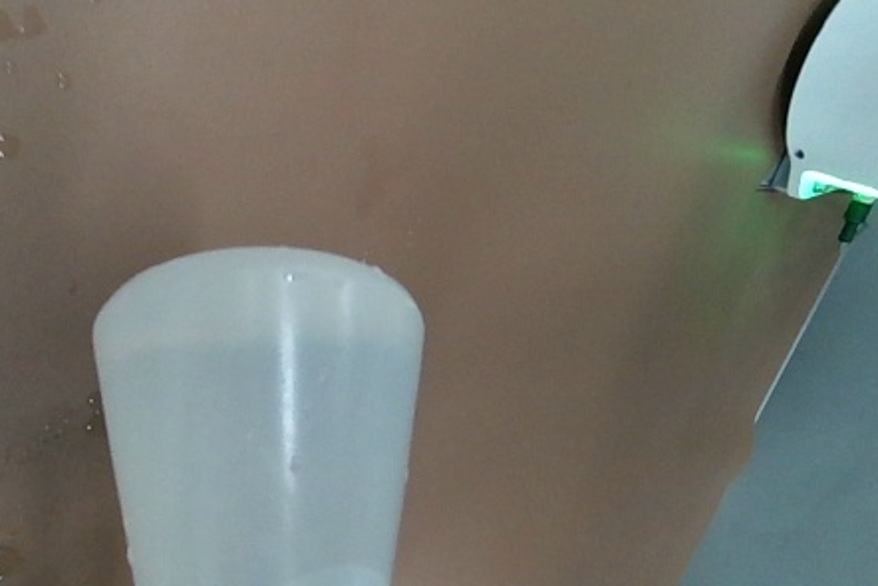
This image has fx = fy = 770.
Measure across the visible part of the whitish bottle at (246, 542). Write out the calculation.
Real span ≈ 4.9 cm
Endpoints: (126, 542), (396, 542)
Span in the image = 396 − 126 = 270 px
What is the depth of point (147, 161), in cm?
31.1
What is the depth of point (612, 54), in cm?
42.0
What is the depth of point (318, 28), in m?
0.321
